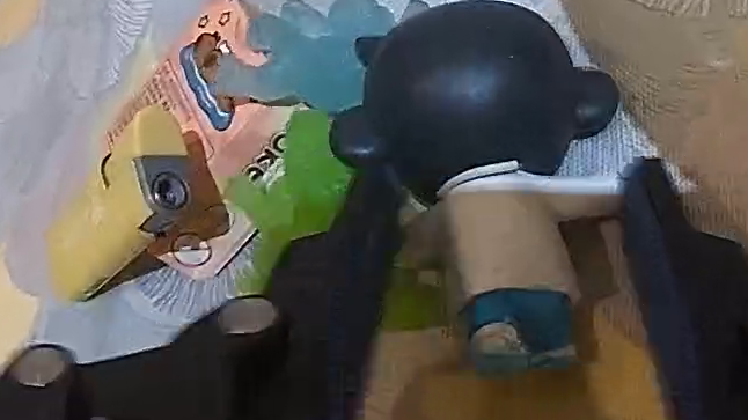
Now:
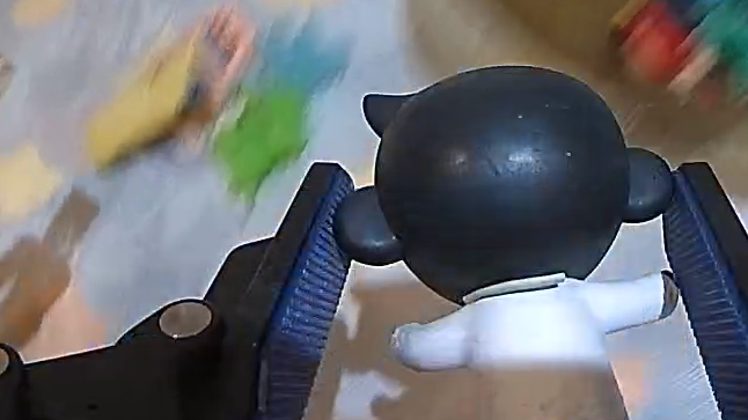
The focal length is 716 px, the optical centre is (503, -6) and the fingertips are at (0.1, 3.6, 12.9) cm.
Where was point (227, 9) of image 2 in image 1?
out of view
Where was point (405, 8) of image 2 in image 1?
out of view
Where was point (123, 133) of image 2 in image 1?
[91, 254]
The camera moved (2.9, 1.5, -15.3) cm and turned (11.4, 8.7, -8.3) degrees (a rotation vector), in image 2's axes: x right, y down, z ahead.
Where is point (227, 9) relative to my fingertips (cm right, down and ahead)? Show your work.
Match in image 1: out of view, so can't triangulate
Estimated depth ≈ 30.2 cm
Right of the camera ≈ -12.3 cm
Down from the camera ≈ 0.7 cm
From the fingertips = (right, down, depth) − fingertips = (-12.3, 0.7, 30.2) − (0.1, 3.6, 12.9) = (-12.4, -2.9, 17.3) cm
Would the fingertips close on that exact spot? no
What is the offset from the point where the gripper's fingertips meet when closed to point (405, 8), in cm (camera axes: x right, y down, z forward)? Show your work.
Match in image 1: out of view, so can't triangulate
Estimated depth ≈ 32.2 cm
Right of the camera = (x − centre x) × depth / focal length = (405 − 503) × 32.2 / 716 = -4.4 cm
Down from the camera = (y − centre y) × depth / focal length = (8 − (-6)) × 32.2 / 716 = 0.6 cm
From the fingertips = (right, down, depth) − fingertips = (-4.4, 0.6, 32.2) − (0.1, 3.6, 12.9) = (-4.5, -3.0, 19.3) cm
Would the fingertips close on that exact spot? no
